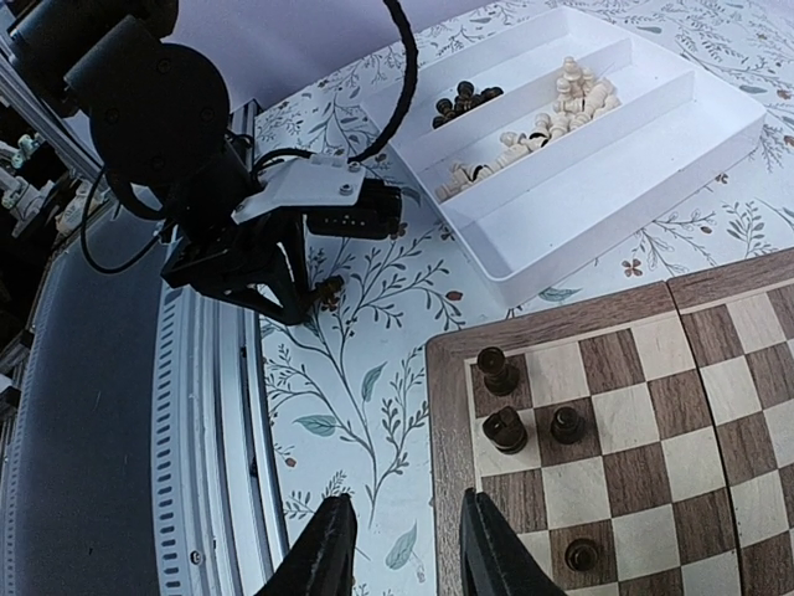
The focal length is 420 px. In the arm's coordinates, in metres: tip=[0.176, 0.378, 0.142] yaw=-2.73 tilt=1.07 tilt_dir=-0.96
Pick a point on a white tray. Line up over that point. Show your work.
White tray: at (555, 210)
Spot straight below the gripper: (493, 526)
Gap right in the picture ≈ 0.070 m
Gap up in the picture ≈ 0.196 m
Picture right, in the arm's axes = (cos(yaw), sin(yaw)) = (cos(-2.73), sin(-2.73)) = (-0.916, -0.400)
Picture up, in the arm's axes = (-sin(yaw), cos(yaw)) = (0.400, -0.916)
Move = gap right × picture right + gap up × picture up = 0.070 × (-0.916, -0.400) + 0.196 × (0.400, -0.916) = (0.014, -0.208) m
Target = tip + move = (0.176, 0.378) + (0.014, -0.208) = (0.190, 0.170) m
Distance to move = √(0.014² + (-0.208)²) = 0.208 m
Lined up to begin with (within 0.02 m)? 0.208 ≥ 0.02, so no
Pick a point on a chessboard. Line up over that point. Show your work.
Chessboard: at (674, 371)
Spot straight below the gripper: (493, 526)
Gap right in the picture ≈ 0.105 m
Gap up in the picture ≈ 0.057 m
Picture right, in the arm's axes = (cos(yaw), sin(yaw)) = (cos(-2.73), sin(-2.73)) = (-0.916, -0.400)
Picture up, in the arm's axes = (-sin(yaw), cos(yaw)) = (0.400, -0.916)
Move = gap right × picture right + gap up × picture up = 0.105 × (-0.916, -0.400) + 0.057 × (0.400, -0.916) = (-0.073, -0.094) m
Target = tip + move = (0.176, 0.378) + (-0.073, -0.094) = (0.103, 0.284) m
Distance to move = √((-0.073)² + (-0.094)²) = 0.119 m
Lined up to begin with (within 0.02 m)? 0.119 ≥ 0.02, so no
